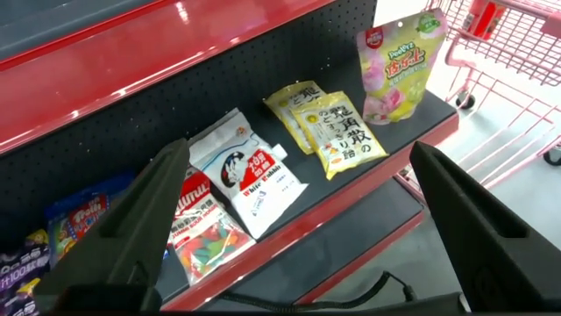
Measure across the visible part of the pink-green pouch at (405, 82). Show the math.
True span ≈ 20.0 cm
Opposite edges: (400, 19), (409, 117)
Apparent span = √((409 − 400)² + (117 − 19)²) = 98 px
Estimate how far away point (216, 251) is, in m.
0.491
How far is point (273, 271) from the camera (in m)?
0.862
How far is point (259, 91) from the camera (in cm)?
65.9
